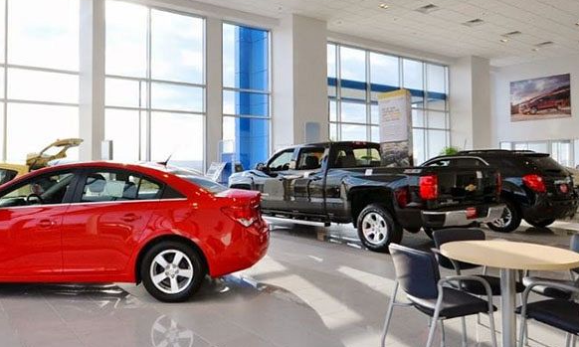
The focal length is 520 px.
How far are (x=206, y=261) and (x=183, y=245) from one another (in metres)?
0.26

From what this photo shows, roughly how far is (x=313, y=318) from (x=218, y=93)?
36.7 feet

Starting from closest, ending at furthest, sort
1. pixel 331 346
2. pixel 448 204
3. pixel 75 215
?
pixel 331 346 < pixel 75 215 < pixel 448 204

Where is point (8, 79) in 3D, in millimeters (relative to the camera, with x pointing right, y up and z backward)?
(-6282, 2094, -10947)

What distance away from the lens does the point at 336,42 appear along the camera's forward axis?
18439mm

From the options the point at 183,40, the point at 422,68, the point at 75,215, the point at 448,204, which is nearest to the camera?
the point at 75,215

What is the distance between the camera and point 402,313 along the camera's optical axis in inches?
180

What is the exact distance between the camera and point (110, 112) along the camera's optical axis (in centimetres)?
1293

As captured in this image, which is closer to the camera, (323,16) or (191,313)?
(191,313)

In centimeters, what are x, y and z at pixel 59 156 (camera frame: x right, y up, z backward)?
(-402, 29, -874)

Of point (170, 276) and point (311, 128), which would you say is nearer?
point (170, 276)

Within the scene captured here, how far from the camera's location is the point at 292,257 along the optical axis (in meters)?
7.04

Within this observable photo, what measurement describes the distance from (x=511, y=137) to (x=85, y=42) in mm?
20242

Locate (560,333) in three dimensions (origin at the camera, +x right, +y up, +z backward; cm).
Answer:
(197, -116, -417)

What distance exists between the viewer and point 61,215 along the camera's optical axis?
14.8 feet

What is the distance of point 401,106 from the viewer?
10.5m

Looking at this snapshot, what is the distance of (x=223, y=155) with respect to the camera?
14916mm

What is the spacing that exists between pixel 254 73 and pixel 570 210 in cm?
951

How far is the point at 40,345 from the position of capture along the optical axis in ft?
11.9

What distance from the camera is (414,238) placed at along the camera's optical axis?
8806mm

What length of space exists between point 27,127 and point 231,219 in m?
8.65

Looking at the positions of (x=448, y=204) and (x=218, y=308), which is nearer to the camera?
(x=218, y=308)

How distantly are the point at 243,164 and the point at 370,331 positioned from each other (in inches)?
473
